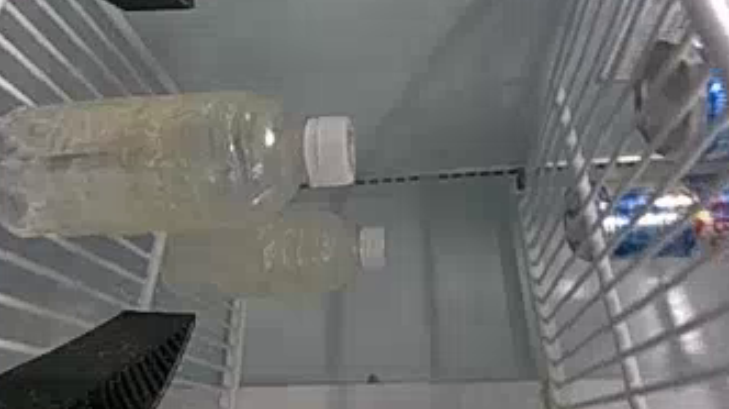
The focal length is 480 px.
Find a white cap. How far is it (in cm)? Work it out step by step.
Location: (330, 130)
Endpoints: (329, 117), (329, 185)
Size in pixels = 185 - 117 = 68 px
Real size ≈ 2.9 cm
Depth = focal length · real size / size in pixels = 480 · 2.9 / 68 = 20.5 cm
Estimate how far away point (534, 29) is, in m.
0.32
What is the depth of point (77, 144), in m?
0.19
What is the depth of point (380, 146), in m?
0.44
